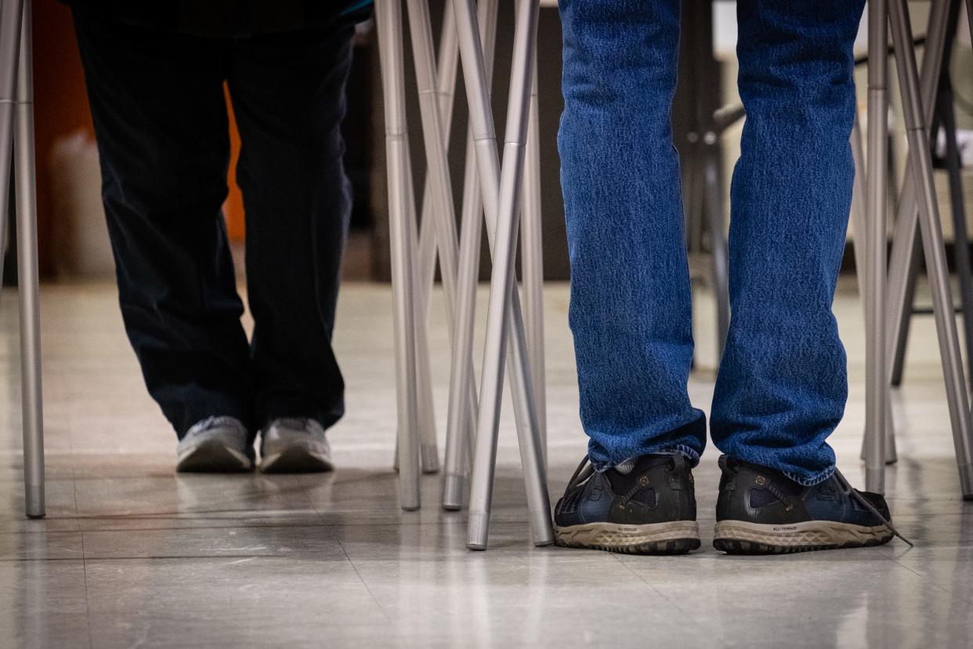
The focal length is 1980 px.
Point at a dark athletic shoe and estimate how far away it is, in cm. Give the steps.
Pixel: (795, 514)
Opposite edges: (717, 506), (909, 543)
Size in the image = √((909 − 717)² + (543 − 506)²) = 196 px
Physical size ≈ 23.7 cm
Depth = focal length × physical size / size in the image = 1980 × 23.7 / 196 = 239.4 cm
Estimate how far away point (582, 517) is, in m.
2.428
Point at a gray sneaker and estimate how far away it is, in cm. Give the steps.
Pixel: (215, 447)
Opposite edges: (176, 452), (252, 442)
Size in the image = √((252 − 176)² + (452 − 442)²) = 77 px
Physical size ≈ 11.8 cm
Depth = focal length × physical size / size in the image = 1980 × 11.8 / 77 = 303.4 cm
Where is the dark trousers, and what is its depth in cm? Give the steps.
Pixel: (192, 226)
Opposite edges: (197, 37), (256, 428)
Size in the image = √((256 − 197)² + (428 − 37)²) = 395 px
Physical size ≈ 62.9 cm
Depth = focal length × physical size / size in the image = 1980 × 62.9 / 395 = 315.3 cm
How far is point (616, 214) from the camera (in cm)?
236.5
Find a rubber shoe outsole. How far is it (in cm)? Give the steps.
Pixel: (795, 536)
Opposite edges: (714, 538), (891, 534)
Size in the image = √((891 − 714)² + (538 − 534)²) = 177 px
Physical size ≈ 21.4 cm
Depth = focal length × physical size / size in the image = 1980 × 21.4 / 177 = 239.4 cm
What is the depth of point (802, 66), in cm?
237.7
